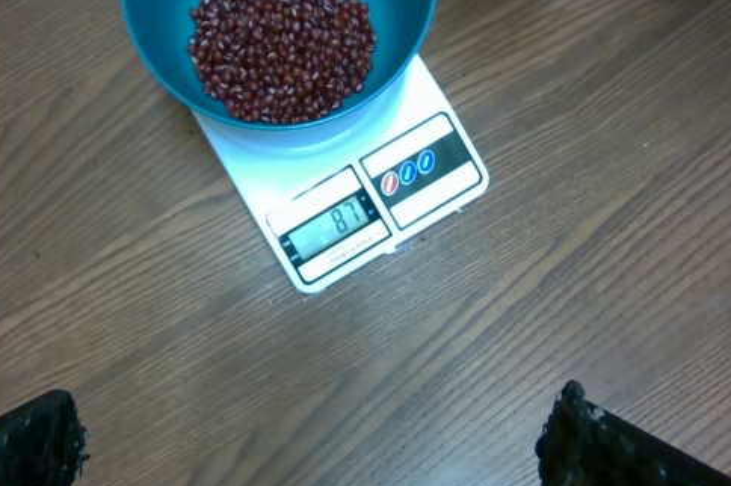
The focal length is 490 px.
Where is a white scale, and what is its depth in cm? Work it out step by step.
Position in the image: (348, 183)
Endpoints: (250, 208), (446, 98)
Apparent size = √((446 - 250)² + (208 - 98)²) = 225 px
Physical size ≈ 15.3 cm
Distance from the camera = focal length · physical size / apparent size = 490 · 15.3 / 225 = 33.3 cm
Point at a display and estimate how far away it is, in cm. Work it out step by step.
Position in the image: (342, 219)
Endpoints: (296, 247), (361, 208)
Apparent size = √((361 - 296)² + (247 - 208)²) = 76 px
Physical size ≈ 5.1 cm
Distance from the camera = focal length · physical size / apparent size = 490 · 5.1 / 76 = 32.9 cm
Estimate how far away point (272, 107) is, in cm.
30.0
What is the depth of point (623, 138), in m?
0.35
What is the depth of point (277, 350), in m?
0.34
